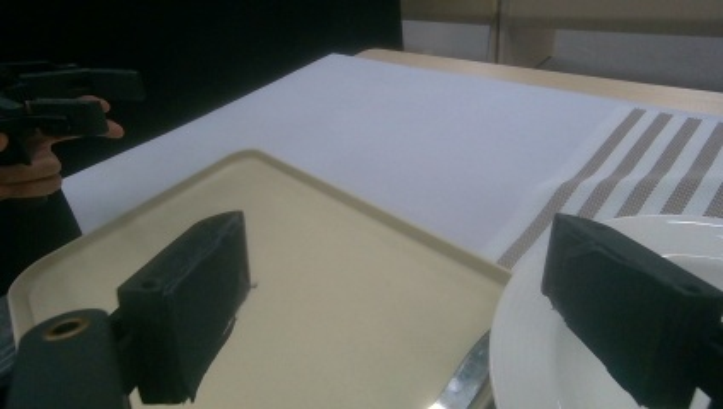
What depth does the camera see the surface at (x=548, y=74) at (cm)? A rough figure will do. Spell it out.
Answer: Fifty-one centimetres
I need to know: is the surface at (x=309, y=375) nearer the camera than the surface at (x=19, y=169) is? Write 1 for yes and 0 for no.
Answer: 1
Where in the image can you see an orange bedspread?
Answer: Not in the image
